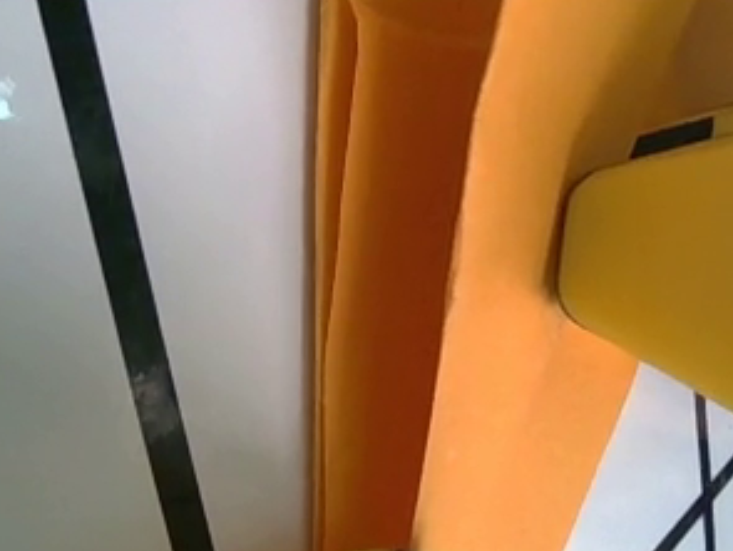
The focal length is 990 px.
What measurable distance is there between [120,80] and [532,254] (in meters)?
0.047

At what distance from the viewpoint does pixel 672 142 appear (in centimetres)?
11.8

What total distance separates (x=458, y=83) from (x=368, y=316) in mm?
25

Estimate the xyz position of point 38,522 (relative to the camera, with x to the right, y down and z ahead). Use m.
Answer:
(-0.024, 0.018, 0.074)

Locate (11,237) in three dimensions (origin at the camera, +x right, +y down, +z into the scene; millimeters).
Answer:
(-25, -3, 70)

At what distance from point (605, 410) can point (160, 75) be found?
0.077 metres

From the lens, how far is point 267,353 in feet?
0.294

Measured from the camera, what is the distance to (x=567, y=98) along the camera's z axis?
10.1 cm

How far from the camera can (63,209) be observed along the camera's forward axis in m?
0.073

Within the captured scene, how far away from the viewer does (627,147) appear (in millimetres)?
117

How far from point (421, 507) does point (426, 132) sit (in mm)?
37

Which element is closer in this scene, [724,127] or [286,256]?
[286,256]

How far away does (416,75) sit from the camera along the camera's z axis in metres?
0.096

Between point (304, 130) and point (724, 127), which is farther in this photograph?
point (724, 127)

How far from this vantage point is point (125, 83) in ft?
0.249

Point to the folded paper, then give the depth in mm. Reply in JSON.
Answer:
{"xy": [448, 18], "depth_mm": 98}

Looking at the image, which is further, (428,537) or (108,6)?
(428,537)

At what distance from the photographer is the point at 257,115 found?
86mm
